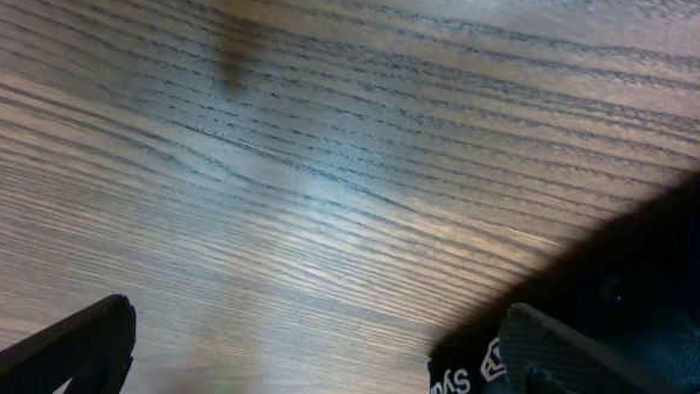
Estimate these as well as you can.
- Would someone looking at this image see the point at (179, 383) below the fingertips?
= yes
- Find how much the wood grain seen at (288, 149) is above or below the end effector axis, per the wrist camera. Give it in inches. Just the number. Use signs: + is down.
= -1.0
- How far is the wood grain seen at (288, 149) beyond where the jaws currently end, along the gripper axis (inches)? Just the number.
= 1.9
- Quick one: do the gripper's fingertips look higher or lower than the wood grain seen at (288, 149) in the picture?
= lower
